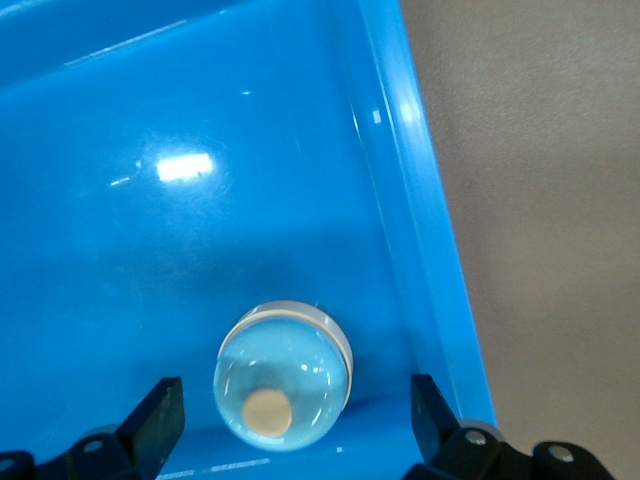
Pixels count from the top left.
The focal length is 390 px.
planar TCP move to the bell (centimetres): 0.5 to the left and 0.7 up
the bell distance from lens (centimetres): 15.6
